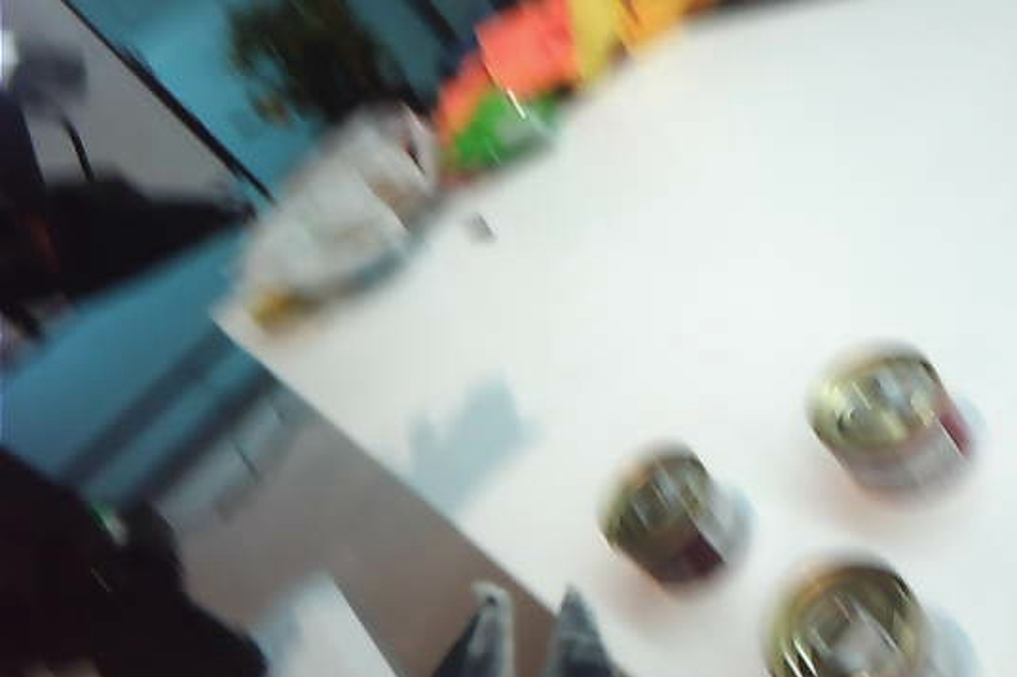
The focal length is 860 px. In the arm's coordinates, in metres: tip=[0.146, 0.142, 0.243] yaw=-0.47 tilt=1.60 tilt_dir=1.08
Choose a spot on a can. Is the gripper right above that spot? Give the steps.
Can: at (883, 414)
Where the gripper would land: below the image
Gap right in the image ≈ 0.017 m
Gap up in the image ≈ 0.207 m
Image right, in the arm's axes = (cos(yaw), sin(yaw)) = (cos(-0.47), sin(-0.47)) = (0.892, -0.453)
Image up, in the arm's axes = (-sin(yaw), cos(yaw)) = (0.453, 0.892)
Move = gap right * image right + gap up * image up = 0.017 * (0.892, -0.453) + 0.207 * (0.453, 0.892) = (0.109, 0.177) m
Target = tip + move = (0.146, 0.142) + (0.109, 0.177) = (0.255, 0.319) m
Length of the move = sqrt(0.109^2 + 0.177^2) = 0.208 m
Lined up (within 0.02 m)? 0.208 >= 0.02, so no
